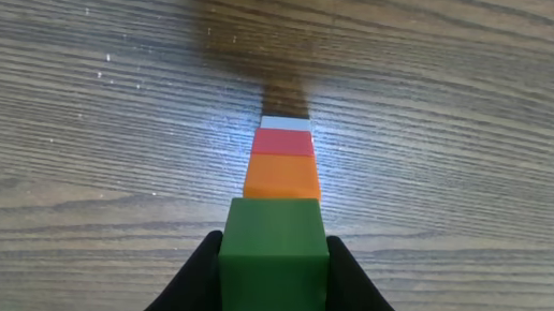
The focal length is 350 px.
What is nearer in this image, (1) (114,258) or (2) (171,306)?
(2) (171,306)

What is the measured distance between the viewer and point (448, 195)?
0.670ft

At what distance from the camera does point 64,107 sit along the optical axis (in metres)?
0.186

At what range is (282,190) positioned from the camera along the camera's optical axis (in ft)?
0.370

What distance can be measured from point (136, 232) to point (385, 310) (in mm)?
188

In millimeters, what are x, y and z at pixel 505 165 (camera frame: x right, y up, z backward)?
(126, -6, -195)

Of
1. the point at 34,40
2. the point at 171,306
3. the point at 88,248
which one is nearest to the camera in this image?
the point at 171,306

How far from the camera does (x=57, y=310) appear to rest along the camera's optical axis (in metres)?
0.249

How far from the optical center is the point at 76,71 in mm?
178

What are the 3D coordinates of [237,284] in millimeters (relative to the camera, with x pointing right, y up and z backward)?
(-9, -31, -84)

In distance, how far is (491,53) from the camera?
0.171 meters

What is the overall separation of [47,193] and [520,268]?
29.6 cm

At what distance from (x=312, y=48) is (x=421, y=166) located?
0.090m

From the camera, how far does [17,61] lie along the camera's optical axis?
0.579ft

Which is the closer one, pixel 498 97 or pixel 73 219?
pixel 498 97

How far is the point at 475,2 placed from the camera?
0.161 meters

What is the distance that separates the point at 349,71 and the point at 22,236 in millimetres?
226
